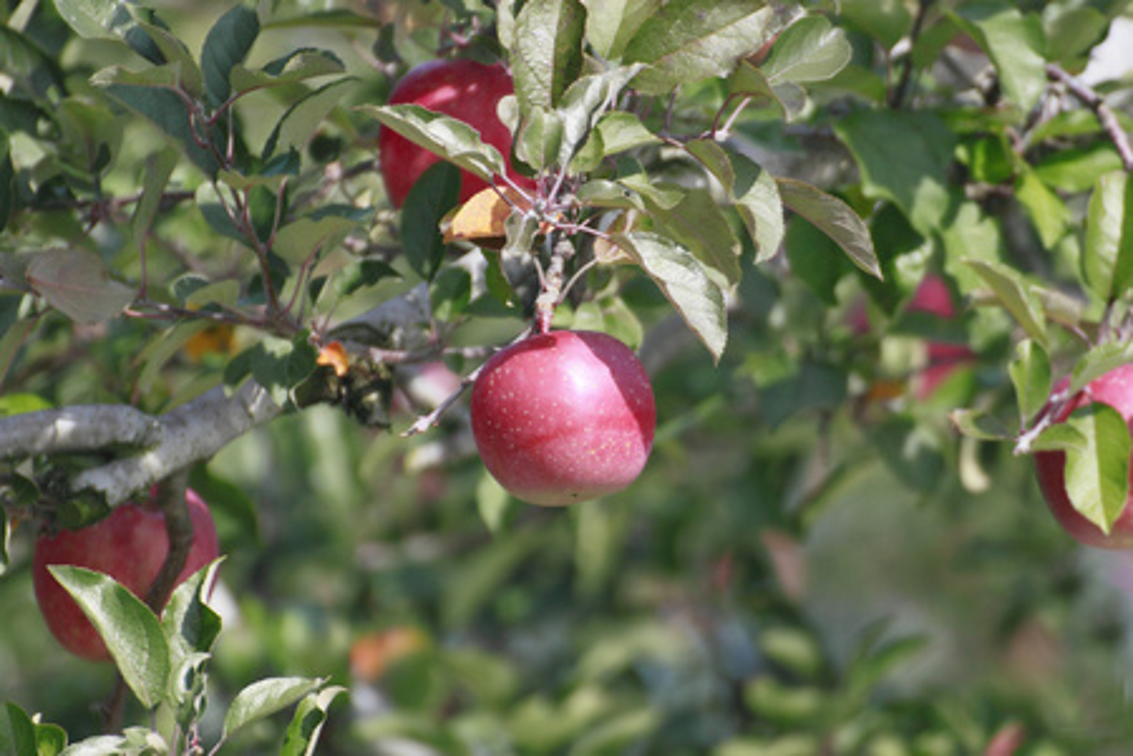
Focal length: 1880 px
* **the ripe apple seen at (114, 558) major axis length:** 9 cm
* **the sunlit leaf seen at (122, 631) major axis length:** 6 cm
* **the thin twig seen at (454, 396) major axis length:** 6 cm
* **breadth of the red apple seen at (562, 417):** 7 cm
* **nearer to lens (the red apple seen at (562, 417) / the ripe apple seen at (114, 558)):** The red apple
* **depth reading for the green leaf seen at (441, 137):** 70 cm
